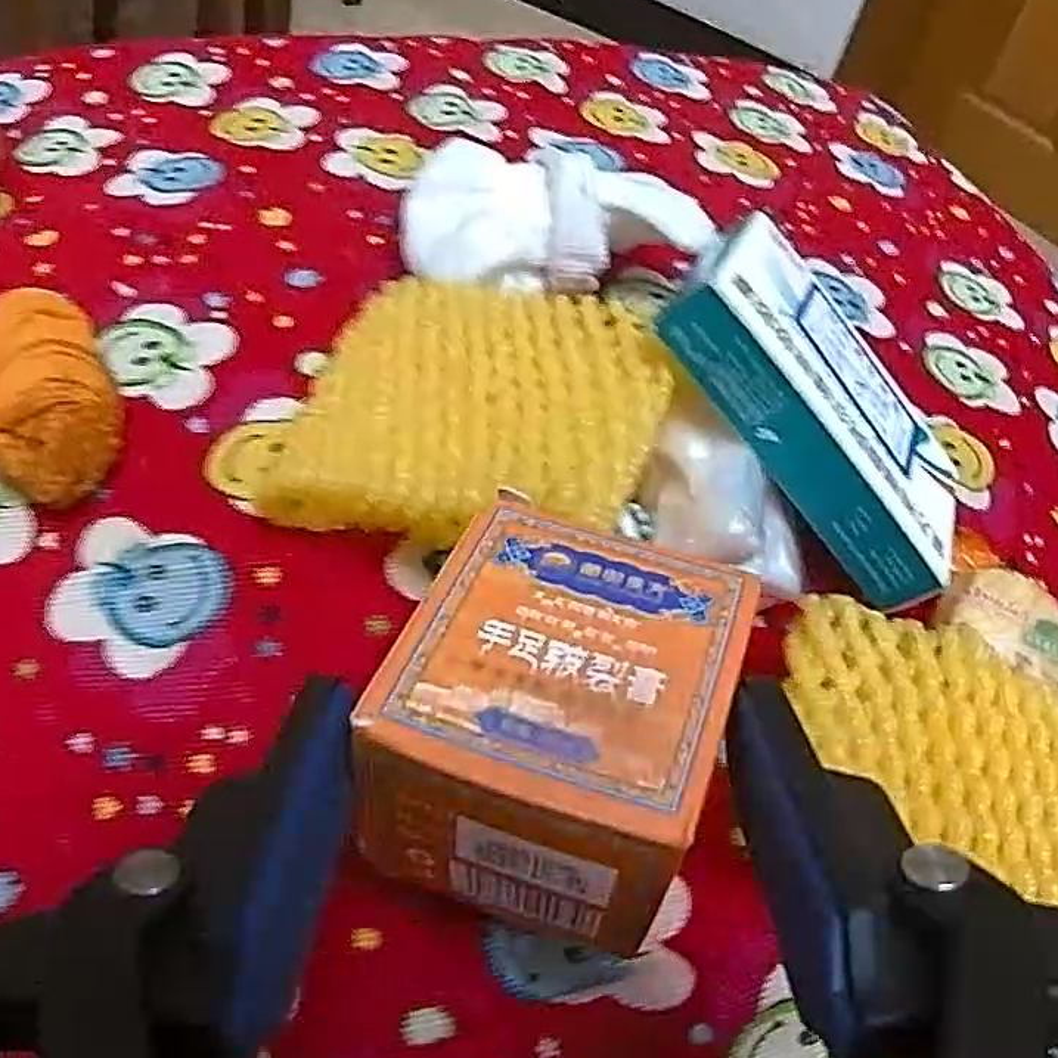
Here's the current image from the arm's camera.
Suppose someone pokes the orange peel at column 5, row 405 so it slides right in the picture; does it go toward the centre or away from the centre of the frame?
=> Toward the centre
Poking the teal-and-white carton at column 801, row 405 so it moves toward the image's vertical centre line: right or left side?
=> Right
Once the photo is flipped left to right, which side of the frame holds the orange peel at column 5, row 405, left or right?
=> Right
